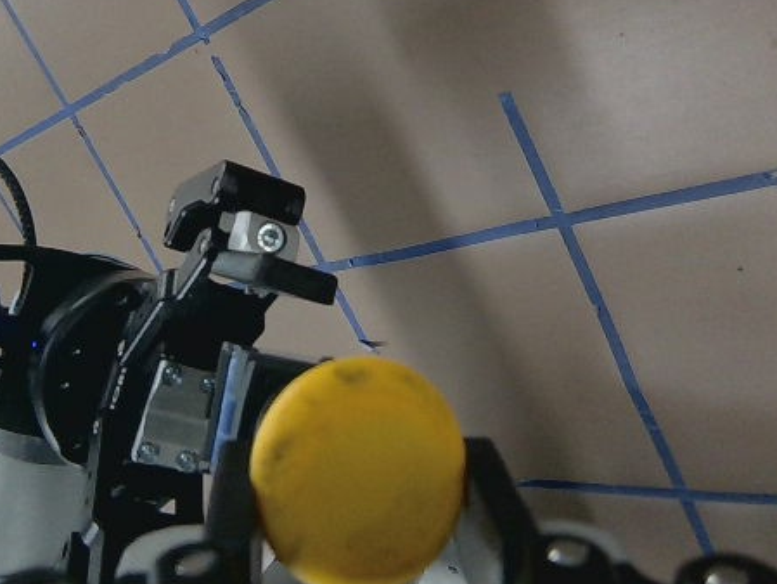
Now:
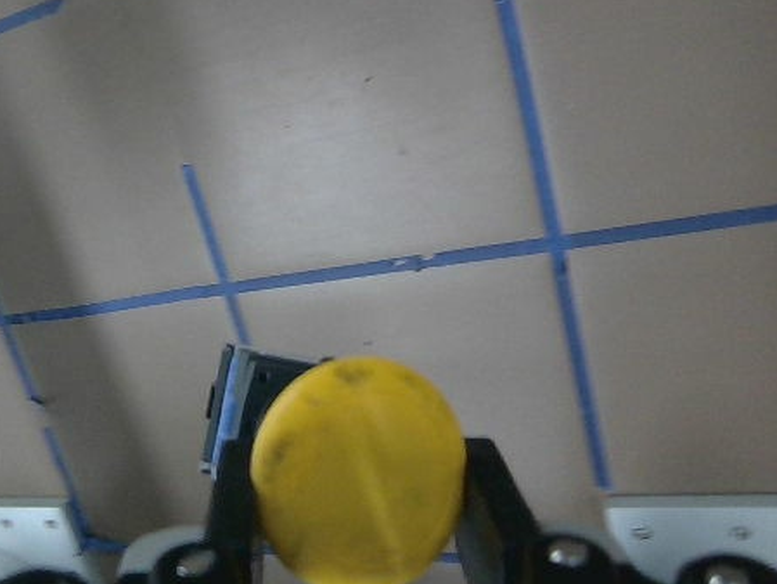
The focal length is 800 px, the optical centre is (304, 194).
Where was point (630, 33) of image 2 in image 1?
out of view
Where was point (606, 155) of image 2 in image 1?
out of view
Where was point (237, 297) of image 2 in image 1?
[575, 228]
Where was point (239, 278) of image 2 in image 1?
[576, 208]
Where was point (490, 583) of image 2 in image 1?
on the gripper
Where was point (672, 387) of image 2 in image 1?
out of view
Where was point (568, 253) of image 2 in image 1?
out of view
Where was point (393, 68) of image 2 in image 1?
out of view
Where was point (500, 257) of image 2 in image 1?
out of view
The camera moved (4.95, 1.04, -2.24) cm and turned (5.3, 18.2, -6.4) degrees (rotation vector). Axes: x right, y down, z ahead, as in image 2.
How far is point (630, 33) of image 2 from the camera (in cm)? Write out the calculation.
Same point in image 1: out of view, so can't triangulate
Depth by eye ≈ 45.2 cm
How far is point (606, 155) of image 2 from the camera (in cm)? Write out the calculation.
Same point in image 1: out of view, so can't triangulate
Depth by eye ≈ 48.0 cm
